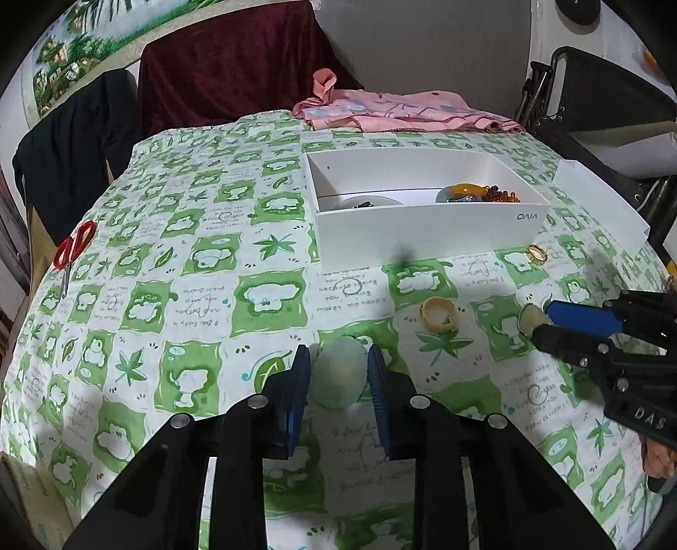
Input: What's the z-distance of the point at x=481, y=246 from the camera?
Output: 0.171 metres
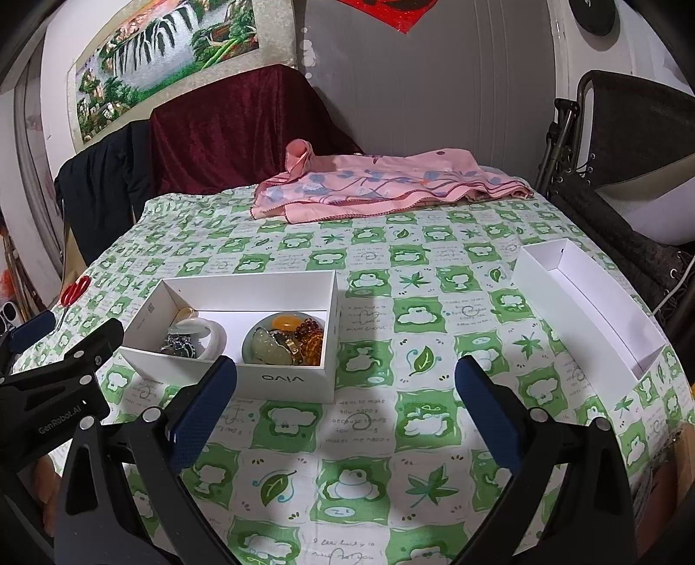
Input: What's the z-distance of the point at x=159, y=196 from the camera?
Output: 0.599 metres
